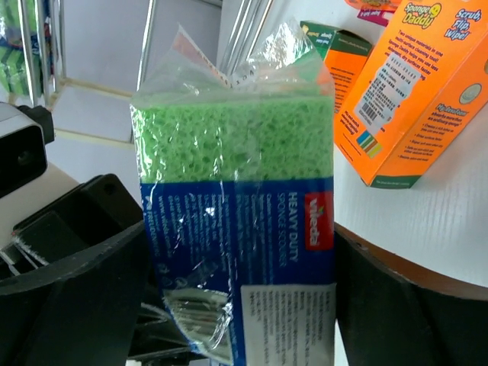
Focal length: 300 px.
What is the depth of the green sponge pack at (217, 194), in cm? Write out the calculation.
Real size ≈ 6.5 cm
Opposite edges: (142, 195), (332, 194)
Size in pixels = √((332 - 142)² + (195 - 194)²) = 190 px
Depth = focal length × real size / size in pixels = 300 × 6.5 / 190 = 10.3 cm
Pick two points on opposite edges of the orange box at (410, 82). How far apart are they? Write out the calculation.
Real size ≈ 8.1 cm
Opposite edges: (369, 59), (471, 118)
Size in pixels = √((471 - 369)² + (118 - 59)²) = 118 px
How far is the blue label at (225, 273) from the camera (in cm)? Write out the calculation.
Real size ≈ 6.6 cm
Opposite edges: (156, 276), (334, 269)
Size in pixels = √((334 - 156)² + (276 - 269)²) = 178 px
Depth = focal length × real size / size in pixels = 300 × 6.6 / 178 = 11.1 cm
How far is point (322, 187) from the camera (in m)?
0.098
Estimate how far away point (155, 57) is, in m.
0.761
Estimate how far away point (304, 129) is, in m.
0.094
